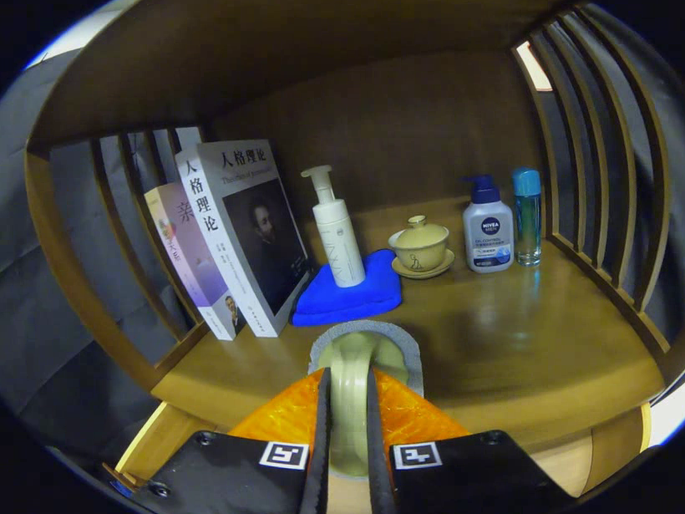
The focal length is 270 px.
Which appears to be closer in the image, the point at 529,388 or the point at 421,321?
the point at 529,388

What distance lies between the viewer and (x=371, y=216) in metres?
0.422

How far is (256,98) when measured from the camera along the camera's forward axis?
37.3 centimetres

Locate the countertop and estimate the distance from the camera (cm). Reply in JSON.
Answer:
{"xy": [523, 343], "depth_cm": 19.4}

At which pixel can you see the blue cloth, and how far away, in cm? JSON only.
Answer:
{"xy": [347, 293], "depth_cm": 32.1}

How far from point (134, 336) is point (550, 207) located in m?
1.066

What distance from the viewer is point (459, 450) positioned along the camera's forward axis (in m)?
0.054

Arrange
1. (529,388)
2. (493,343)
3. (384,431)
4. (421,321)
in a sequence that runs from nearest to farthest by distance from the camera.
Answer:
1. (384,431)
2. (529,388)
3. (493,343)
4. (421,321)

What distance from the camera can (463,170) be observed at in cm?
35.3

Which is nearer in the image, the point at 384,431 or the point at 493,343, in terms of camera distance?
the point at 384,431

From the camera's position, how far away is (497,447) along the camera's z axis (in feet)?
0.165

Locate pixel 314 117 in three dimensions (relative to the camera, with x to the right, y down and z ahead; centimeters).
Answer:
(-4.6, -24.9, 37.4)

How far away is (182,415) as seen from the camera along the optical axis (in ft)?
0.695

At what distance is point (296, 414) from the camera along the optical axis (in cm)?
8.9

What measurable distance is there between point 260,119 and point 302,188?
16.1 centimetres

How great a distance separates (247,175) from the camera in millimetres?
314

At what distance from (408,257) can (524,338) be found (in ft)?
0.589

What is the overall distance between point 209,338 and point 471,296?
0.354 metres

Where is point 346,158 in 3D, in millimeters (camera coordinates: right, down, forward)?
(4, -172, 392)
